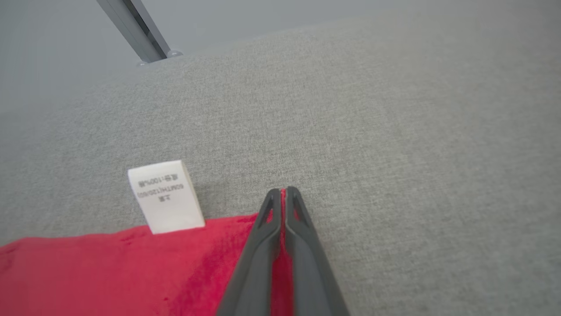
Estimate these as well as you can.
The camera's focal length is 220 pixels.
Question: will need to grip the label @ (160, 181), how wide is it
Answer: About 1.0 inches

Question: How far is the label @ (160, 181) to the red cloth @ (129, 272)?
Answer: About 1.8 inches

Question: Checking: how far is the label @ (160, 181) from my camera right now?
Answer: About 3.4 inches

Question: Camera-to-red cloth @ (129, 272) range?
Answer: About 3.8 inches

